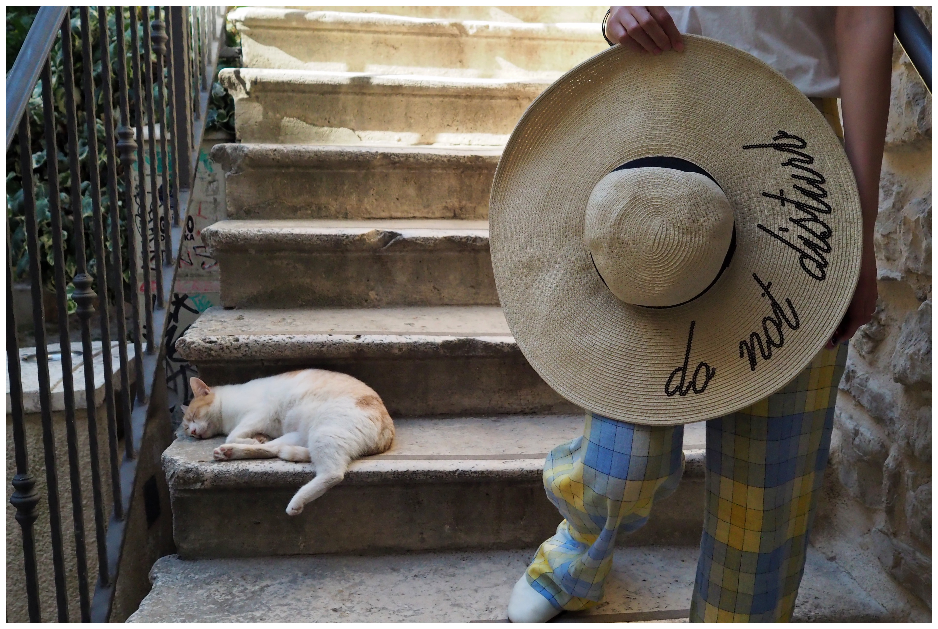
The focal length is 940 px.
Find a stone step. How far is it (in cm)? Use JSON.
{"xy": [454, 590], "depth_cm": 167.7}
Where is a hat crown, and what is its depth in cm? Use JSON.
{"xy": [657, 234], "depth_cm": 119.7}
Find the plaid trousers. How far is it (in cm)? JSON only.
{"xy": [734, 499], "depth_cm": 137.2}
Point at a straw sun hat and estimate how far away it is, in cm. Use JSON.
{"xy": [672, 232], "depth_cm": 118.9}
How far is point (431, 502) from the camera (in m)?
1.801
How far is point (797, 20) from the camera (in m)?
1.274
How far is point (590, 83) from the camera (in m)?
1.294
